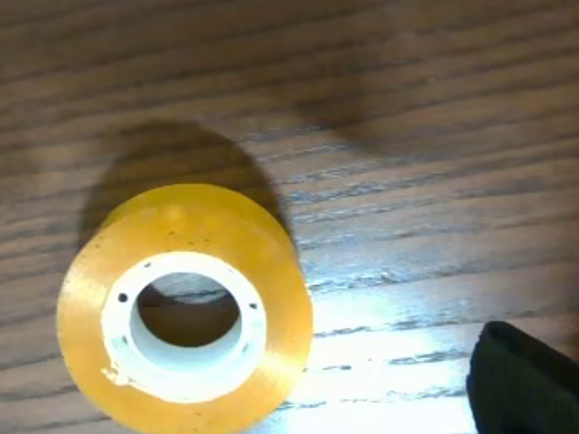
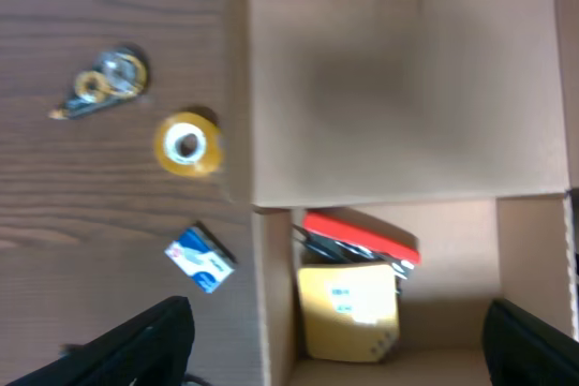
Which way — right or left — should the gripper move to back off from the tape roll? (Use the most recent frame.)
Right

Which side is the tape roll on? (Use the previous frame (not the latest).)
Left

